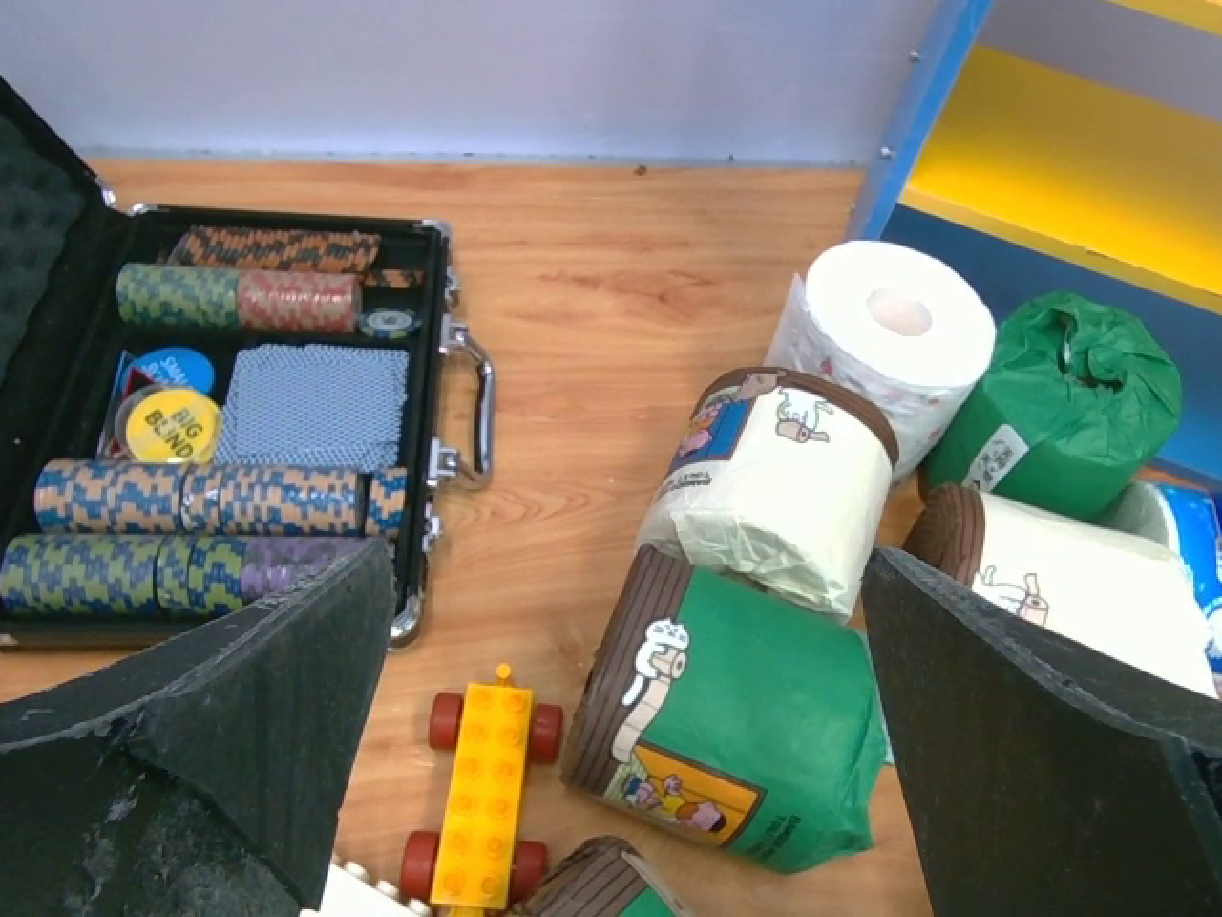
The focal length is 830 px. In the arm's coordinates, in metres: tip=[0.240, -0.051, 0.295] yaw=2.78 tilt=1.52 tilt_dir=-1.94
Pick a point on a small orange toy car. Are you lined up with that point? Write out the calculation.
Small orange toy car: pixel (470, 870)
Going straight down, the gripper lands at: (557, 867)
Gap right in the image ~ -0.037 m
Gap up in the image ~ -0.007 m
Image right, in the arm's axes = (cos(yaw), sin(yaw)) = (cos(2.78), sin(2.78)) = (-0.935, 0.354)
Image up, in the arm's axes = (-sin(yaw), cos(yaw)) = (-0.354, -0.935)
Move = gap right * image right + gap up * image up = -0.037 * (-0.935, 0.354) + (-0.007) * (-0.354, -0.935) = (0.037, -0.007) m
Goal = tip + move = (0.240, -0.051) + (0.037, -0.007) = (0.277, -0.058) m
Distance to move = sqrt(0.037**2 + (-0.007)**2) = 0.038 m
Lined up (within 0.02 m)? 0.038 >= 0.02, so no
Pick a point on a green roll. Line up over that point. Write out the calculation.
Green roll: pixel (1068, 419)
Going straight down, the gripper lands at: (557, 867)
Gap right in the image ~ 0.246 m
Gap up in the image ~ 0.197 m
Image right, in the arm's axes = (cos(yaw), sin(yaw)) = (cos(2.78), sin(2.78)) = (-0.935, 0.354)
Image up, in the arm's axes = (-sin(yaw), cos(yaw)) = (-0.354, -0.935)
Move = gap right * image right + gap up * image up = 0.246 * (-0.935, 0.354) + 0.197 * (-0.354, -0.935) = (-0.300, -0.097) m
Goal = tip + move = (0.240, -0.051) + (-0.300, -0.097) = (-0.060, -0.148) m
Distance to move = sqrt((-0.300)**2 + (-0.097)**2) = 0.315 m
Lined up before the move (within 0.02 m)? 0.315 >= 0.02, so no
